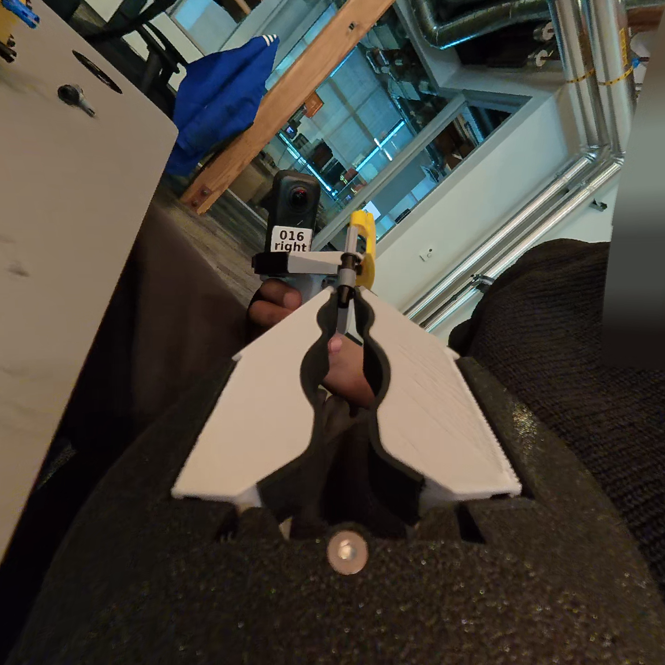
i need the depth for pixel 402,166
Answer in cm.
363.5 centimetres
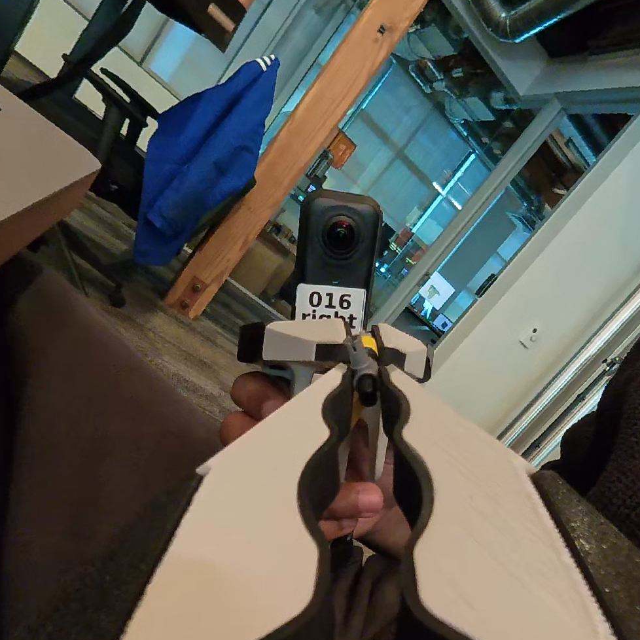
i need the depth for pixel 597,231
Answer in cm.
280.9 centimetres
